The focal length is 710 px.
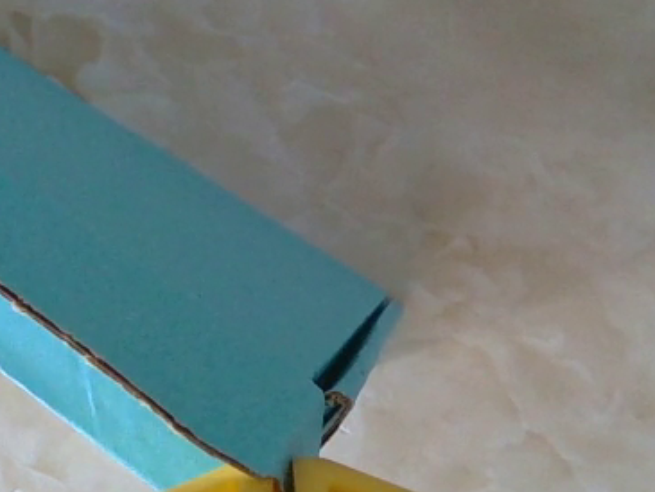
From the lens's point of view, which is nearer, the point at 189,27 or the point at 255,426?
the point at 255,426

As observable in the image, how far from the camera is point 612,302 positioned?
0.722ft

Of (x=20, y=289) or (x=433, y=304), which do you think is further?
(x=433, y=304)

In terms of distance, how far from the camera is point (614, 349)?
0.221 meters

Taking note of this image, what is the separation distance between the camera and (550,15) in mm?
219

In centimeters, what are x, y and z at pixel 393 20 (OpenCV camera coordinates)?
(2.1, -7.3, 22.8)

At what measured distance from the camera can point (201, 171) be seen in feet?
0.792

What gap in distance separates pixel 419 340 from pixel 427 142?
0.064 meters

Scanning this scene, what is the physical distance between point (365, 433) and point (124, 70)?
15.0 centimetres

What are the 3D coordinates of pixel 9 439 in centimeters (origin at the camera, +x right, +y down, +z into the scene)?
(-12.0, 7.3, 26.1)

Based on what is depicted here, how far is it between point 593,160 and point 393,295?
0.074m

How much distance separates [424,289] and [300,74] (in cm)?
8.2

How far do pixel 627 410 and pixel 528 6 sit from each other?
0.127 meters

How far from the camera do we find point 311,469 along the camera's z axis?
86mm

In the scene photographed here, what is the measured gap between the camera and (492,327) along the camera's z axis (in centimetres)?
22.7

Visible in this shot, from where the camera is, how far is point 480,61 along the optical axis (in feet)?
0.733

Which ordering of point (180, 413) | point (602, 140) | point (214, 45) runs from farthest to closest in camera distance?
point (214, 45) → point (602, 140) → point (180, 413)

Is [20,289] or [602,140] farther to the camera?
[602,140]

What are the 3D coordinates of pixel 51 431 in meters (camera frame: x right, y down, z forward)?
(-0.103, 0.069, 0.257)

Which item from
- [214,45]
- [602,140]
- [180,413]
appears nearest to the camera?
[180,413]

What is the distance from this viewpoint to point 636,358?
22.0cm

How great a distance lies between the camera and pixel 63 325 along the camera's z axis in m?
0.089

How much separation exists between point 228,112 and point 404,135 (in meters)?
0.060
